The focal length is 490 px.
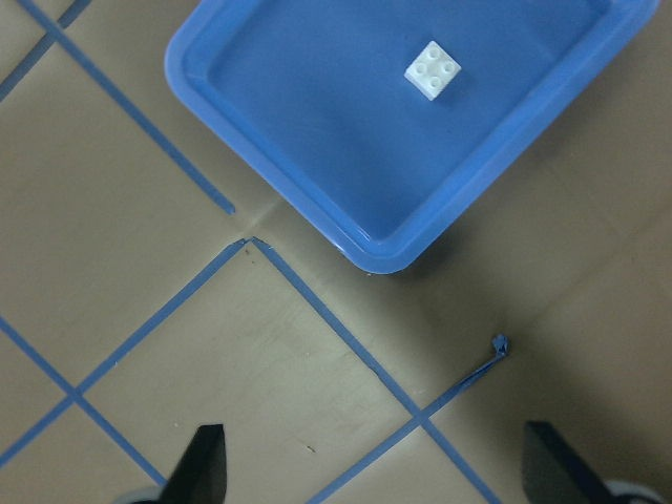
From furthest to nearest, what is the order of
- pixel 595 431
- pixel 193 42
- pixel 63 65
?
pixel 595 431 → pixel 63 65 → pixel 193 42

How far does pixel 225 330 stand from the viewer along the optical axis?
461mm

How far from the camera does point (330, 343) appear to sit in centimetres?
46.0

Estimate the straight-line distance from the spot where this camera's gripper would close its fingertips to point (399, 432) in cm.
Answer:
33.5

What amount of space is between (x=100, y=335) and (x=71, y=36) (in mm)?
272

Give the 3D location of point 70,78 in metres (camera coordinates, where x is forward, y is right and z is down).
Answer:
(0.428, -0.236, -0.155)

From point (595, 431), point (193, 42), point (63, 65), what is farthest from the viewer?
point (595, 431)

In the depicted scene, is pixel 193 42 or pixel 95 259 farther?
pixel 95 259

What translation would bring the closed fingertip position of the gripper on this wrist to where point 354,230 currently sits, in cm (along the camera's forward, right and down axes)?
(27.4, 0.2, -7.9)

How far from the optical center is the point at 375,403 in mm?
468

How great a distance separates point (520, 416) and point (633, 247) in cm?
18.8

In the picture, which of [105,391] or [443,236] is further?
[105,391]

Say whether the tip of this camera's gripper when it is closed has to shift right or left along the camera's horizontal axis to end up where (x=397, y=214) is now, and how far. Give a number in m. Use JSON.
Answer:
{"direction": "right", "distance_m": 0.040}

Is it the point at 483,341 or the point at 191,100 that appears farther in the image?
the point at 483,341

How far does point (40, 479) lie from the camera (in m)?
0.493

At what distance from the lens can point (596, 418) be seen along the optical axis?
1.518 feet

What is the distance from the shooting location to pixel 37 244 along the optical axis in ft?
1.488

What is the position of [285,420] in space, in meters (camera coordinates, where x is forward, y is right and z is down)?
(0.474, -0.052, 0.162)

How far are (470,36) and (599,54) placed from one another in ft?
0.333

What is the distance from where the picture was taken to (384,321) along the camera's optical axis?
1.492ft

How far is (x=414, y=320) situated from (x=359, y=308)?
0.052m

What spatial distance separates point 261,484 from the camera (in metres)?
0.485

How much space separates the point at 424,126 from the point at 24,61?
357 mm

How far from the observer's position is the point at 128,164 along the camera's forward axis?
1.440 feet

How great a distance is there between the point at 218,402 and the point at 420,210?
0.266 metres

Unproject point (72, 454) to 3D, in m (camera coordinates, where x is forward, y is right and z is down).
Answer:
(0.487, -0.267, 0.201)

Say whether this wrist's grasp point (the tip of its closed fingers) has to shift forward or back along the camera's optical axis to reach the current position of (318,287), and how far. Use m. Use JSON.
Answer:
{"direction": "forward", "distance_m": 0.292}
